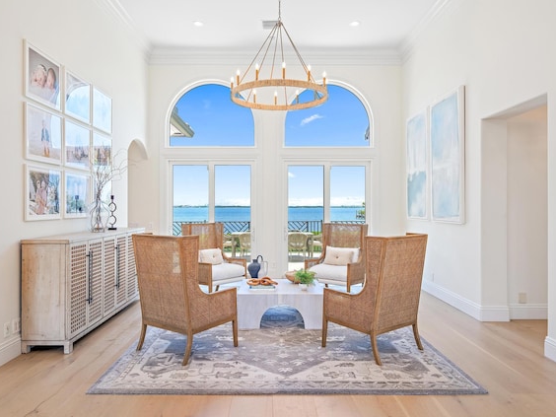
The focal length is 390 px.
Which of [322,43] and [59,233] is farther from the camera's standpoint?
[322,43]

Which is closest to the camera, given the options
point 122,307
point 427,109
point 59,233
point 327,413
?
point 327,413

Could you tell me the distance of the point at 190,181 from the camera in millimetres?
7123

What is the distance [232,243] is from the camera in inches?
279

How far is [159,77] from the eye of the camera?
694 cm

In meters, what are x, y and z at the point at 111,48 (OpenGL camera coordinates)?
(-2.27, 2.18, -5.34)

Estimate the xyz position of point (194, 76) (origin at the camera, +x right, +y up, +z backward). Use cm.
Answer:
(-148, 235, -697)

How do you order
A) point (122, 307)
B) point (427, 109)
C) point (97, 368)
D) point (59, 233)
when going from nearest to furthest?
point (97, 368) → point (59, 233) → point (122, 307) → point (427, 109)

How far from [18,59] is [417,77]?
5487 millimetres

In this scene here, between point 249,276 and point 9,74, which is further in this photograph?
point 249,276

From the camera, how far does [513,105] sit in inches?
156

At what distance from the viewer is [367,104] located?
283 inches

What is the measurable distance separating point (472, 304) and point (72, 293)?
4.31 m

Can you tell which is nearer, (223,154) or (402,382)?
(402,382)

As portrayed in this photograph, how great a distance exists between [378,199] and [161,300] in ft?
15.5

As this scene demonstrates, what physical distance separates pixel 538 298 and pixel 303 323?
274 cm

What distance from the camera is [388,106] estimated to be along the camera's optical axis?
7109 mm

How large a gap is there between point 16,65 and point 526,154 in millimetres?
5291

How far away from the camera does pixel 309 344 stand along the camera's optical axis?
3720mm

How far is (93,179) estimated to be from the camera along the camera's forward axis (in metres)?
4.75

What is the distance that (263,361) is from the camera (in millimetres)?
3296

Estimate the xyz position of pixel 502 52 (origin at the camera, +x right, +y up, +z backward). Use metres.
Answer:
(2.35, 1.63, -4.19)

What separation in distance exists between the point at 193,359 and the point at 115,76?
4.09 m
